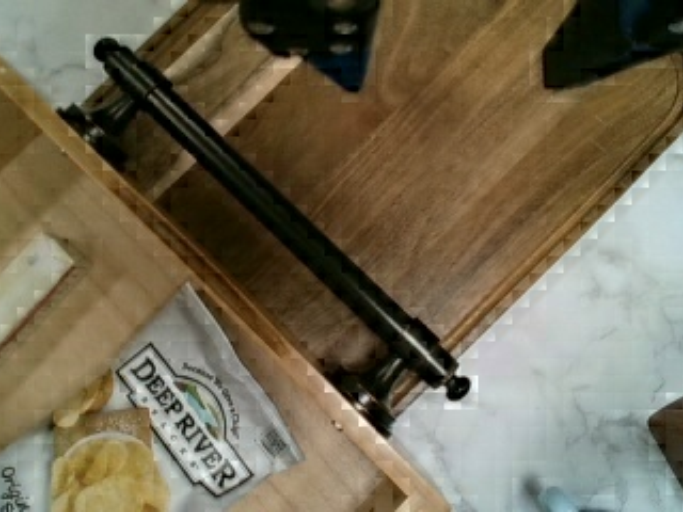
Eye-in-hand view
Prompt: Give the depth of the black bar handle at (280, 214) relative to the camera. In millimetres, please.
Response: 382

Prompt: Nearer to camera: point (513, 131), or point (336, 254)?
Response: point (336, 254)

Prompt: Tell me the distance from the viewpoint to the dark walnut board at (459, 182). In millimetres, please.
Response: 454

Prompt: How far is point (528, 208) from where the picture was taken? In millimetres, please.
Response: 451

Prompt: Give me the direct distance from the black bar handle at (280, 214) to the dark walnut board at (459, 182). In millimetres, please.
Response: 140

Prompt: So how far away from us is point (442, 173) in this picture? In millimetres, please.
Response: 455

